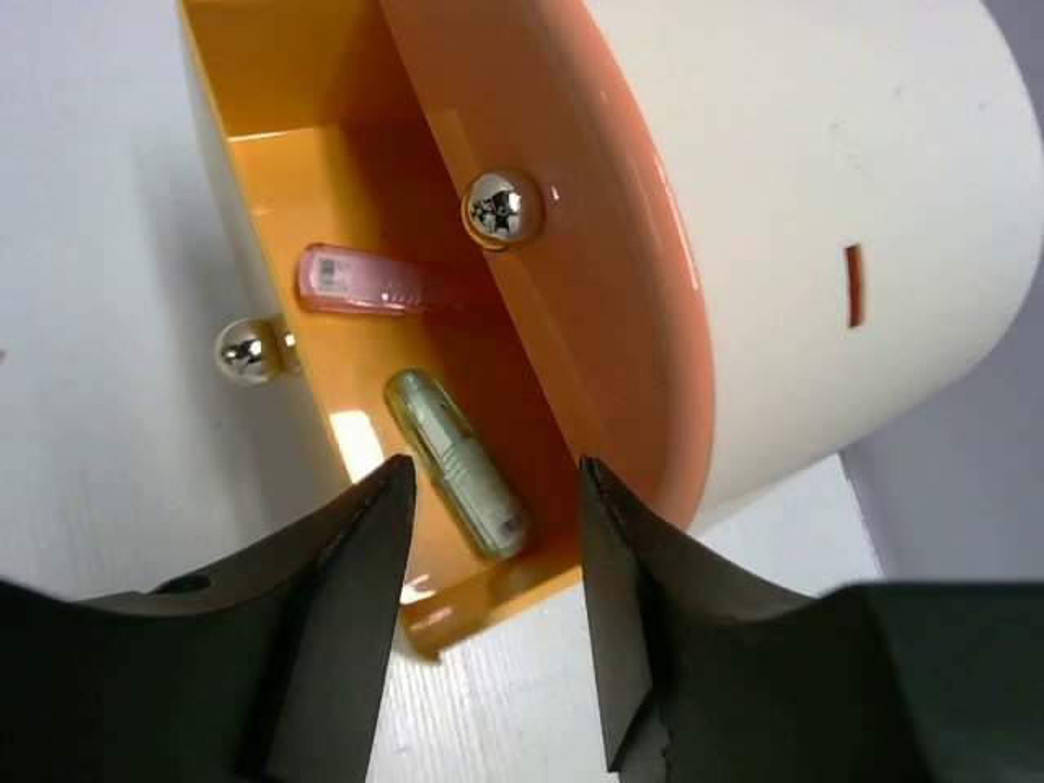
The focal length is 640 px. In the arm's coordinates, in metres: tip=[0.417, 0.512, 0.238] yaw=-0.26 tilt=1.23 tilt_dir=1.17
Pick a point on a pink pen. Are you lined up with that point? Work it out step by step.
Pink pen: at (338, 278)
Going straight down, the gripper lands at: (365, 548)
Offset right in the picture ≈ -0.035 m
Offset up in the picture ≈ 0.090 m
Picture right, in the arm's axes = (cos(yaw), sin(yaw)) = (cos(-0.26), sin(-0.26)) = (0.966, -0.257)
Picture up, in the arm's axes = (-sin(yaw), cos(yaw)) = (0.257, 0.966)
Move = offset right * picture right + offset up * picture up = -0.035 * (0.966, -0.257) + 0.090 * (0.257, 0.966) = (-0.011, 0.096) m
Goal = tip + move = (0.417, 0.512) + (-0.011, 0.096) = (0.406, 0.608) m
Length of the move = sqrt((-0.011)^2 + 0.096^2) = 0.097 m
Lined up (within 0.02 m)? 0.097 >= 0.02, so no
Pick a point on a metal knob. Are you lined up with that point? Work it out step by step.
Metal knob: at (501, 207)
Going straight down, the gripper lands at: (365, 548)
Offset right in the picture ≈ -0.001 m
Offset up in the picture ≈ 0.070 m
Picture right, in the arm's axes = (cos(yaw), sin(yaw)) = (cos(-0.26), sin(-0.26)) = (0.966, -0.257)
Picture up, in the arm's axes = (-sin(yaw), cos(yaw)) = (0.257, 0.966)
Move = offset right * picture right + offset up * picture up = -0.001 * (0.966, -0.257) + 0.070 * (0.257, 0.966) = (0.017, 0.068) m
Goal = tip + move = (0.417, 0.512) + (0.017, 0.068) = (0.434, 0.580) m
Length of the move = sqrt(0.017^2 + 0.068^2) = 0.070 m
Lined up (within 0.02 m)? 0.070 >= 0.02, so no
